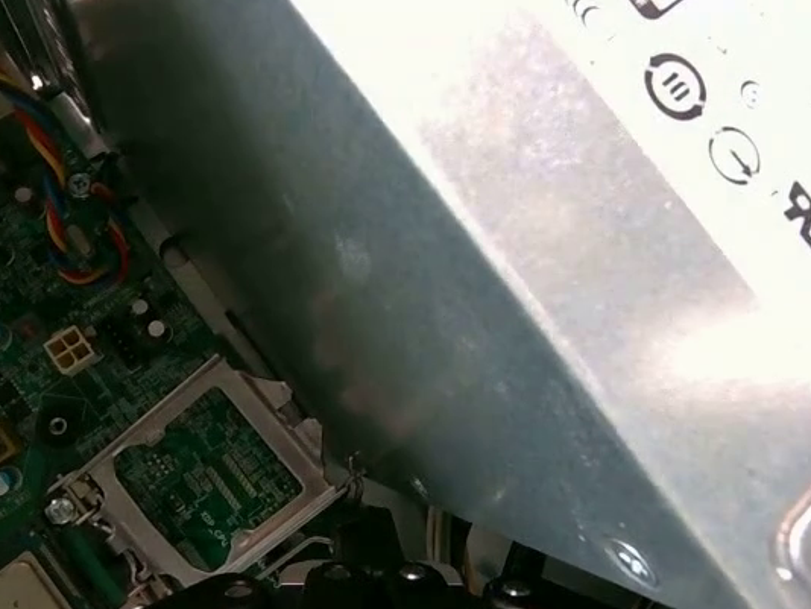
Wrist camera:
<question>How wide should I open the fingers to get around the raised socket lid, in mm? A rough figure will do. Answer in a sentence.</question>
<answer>From the image, the width of the raised socket lid is estimated at 55mm.</answer>
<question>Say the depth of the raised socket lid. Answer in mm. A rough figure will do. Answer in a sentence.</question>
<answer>Looking through the camera, the raised socket lid is about 172mm away.</answer>
